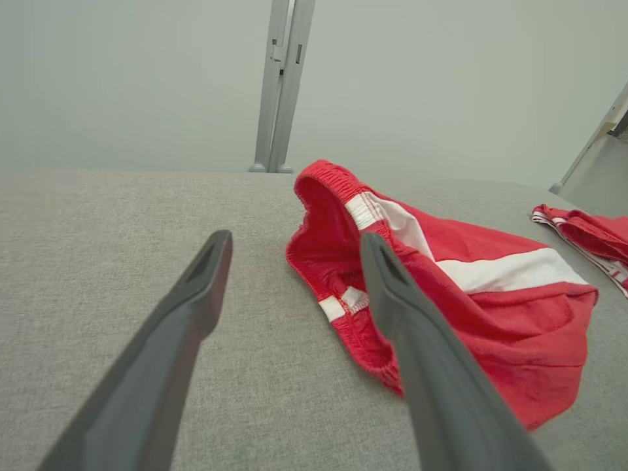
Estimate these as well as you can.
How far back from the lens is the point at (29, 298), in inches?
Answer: I'd say 8.2 in.
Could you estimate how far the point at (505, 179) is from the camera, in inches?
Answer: The point at (505, 179) sits about 40.1 in away.
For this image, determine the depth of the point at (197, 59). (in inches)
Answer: 22.4 in, roughly.
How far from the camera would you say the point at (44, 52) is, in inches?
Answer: 19.1 in or so.
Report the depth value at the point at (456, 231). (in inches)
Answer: Roughly 11.3 in.
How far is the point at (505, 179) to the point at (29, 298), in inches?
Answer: 45.5 in
